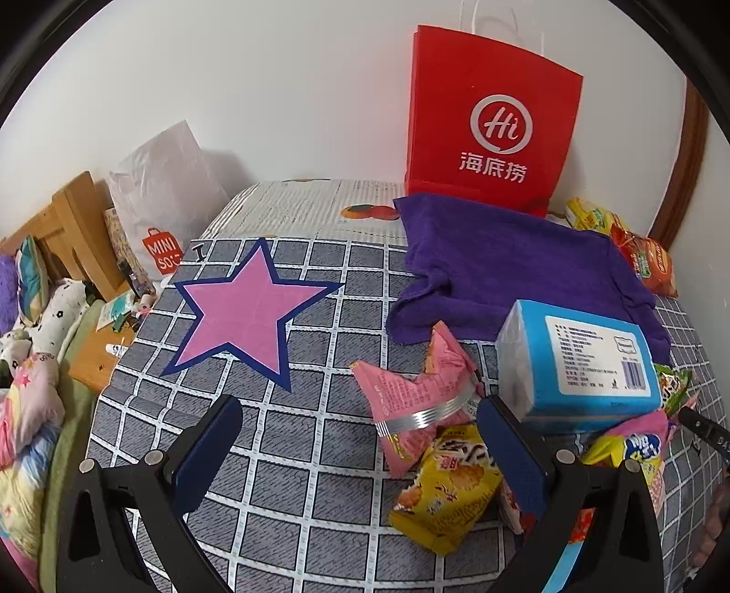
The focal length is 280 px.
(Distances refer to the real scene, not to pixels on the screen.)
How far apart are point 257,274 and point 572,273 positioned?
399mm

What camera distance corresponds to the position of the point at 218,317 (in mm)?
248

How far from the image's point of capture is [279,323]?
0.805 ft

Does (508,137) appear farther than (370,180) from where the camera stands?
No

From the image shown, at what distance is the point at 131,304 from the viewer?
0.484 metres

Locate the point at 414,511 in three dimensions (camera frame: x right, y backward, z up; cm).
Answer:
(2.5, -10.7, -9.1)

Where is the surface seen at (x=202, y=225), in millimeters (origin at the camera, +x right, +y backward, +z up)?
(-267, -405, 156)

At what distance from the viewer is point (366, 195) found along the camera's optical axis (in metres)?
0.418

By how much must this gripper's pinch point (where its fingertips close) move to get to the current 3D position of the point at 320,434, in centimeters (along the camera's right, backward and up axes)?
(-2.7, -5.0, -4.6)

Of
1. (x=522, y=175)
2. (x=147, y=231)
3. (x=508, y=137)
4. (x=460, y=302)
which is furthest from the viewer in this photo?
(x=147, y=231)

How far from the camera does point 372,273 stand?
0.285 m

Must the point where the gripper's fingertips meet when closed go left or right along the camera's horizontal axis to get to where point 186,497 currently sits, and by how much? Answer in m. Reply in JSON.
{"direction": "left", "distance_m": 0.051}

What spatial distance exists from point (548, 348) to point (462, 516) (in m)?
0.120

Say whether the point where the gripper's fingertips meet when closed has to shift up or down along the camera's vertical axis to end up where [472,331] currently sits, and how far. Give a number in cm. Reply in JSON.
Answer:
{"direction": "up", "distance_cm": 2.3}

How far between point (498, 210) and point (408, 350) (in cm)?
25.4

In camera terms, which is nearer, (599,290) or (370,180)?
(599,290)

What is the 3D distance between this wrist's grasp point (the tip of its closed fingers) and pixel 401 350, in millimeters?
103

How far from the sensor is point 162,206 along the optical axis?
13.34 inches

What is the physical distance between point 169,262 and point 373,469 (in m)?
0.489

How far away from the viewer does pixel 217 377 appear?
0.207 meters

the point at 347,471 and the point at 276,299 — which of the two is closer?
the point at 347,471

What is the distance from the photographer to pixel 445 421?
0.148m

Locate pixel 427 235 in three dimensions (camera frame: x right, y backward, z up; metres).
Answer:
(0.071, -0.281, 0.086)

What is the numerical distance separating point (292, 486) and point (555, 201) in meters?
0.618

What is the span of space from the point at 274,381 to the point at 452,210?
29.5cm

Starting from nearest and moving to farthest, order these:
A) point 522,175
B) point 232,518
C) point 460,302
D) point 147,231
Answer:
1. point 232,518
2. point 460,302
3. point 522,175
4. point 147,231

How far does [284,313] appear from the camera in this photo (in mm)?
253
